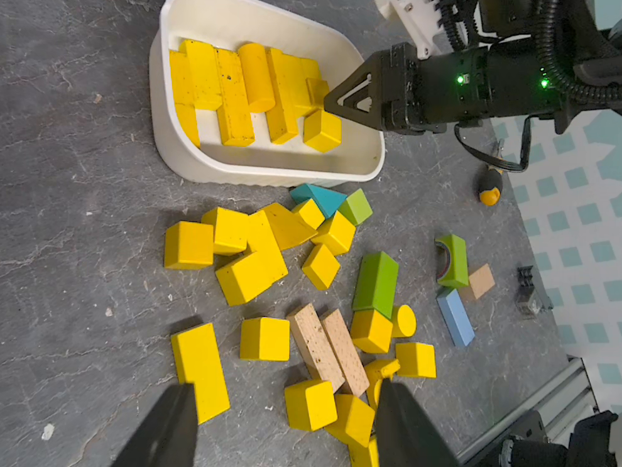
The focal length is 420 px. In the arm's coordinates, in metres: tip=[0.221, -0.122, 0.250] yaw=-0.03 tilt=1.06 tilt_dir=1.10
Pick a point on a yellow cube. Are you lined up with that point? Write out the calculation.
Yellow cube: pixel (262, 331)
Spot straight below the gripper: (58, 392)
Error right in the image ≈ 0.136 m
Error up in the image ≈ 0.039 m
Image right, in the arm's axes = (cos(yaw), sin(yaw)) = (cos(-0.03), sin(-0.03)) = (1.000, -0.030)
Image up, in the arm's axes = (-sin(yaw), cos(yaw)) = (0.030, 1.000)
Move = error right × image right + error up × image up = 0.136 × (1.000, -0.030) + 0.039 × (0.030, 1.000) = (0.137, 0.035) m
New position = tip + move = (0.221, -0.122) + (0.137, 0.035) = (0.358, -0.087) m
Length of the move = √(0.137² + 0.035²) = 0.141 m
Lined up (within 0.02 m)? 0.141 ≥ 0.02, so no
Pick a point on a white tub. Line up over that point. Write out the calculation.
White tub: pixel (212, 14)
Spot straight below the gripper: (58, 392)
Error right in the image ≈ 0.064 m
Error up in the image ≈ 0.296 m
Image right, in the arm's axes = (cos(yaw), sin(yaw)) = (cos(-0.03), sin(-0.03)) = (1.000, -0.030)
Image up, in the arm's axes = (-sin(yaw), cos(yaw)) = (0.030, 1.000)
Move = error right × image right + error up × image up = 0.064 × (1.000, -0.030) + 0.296 × (0.030, 1.000) = (0.073, 0.294) m
New position = tip + move = (0.221, -0.122) + (0.073, 0.294) = (0.294, 0.172) m
Length of the move = √(0.073² + 0.294²) = 0.303 m
Lined up before moving (within 0.02 m)? 0.303 ≥ 0.02, so no
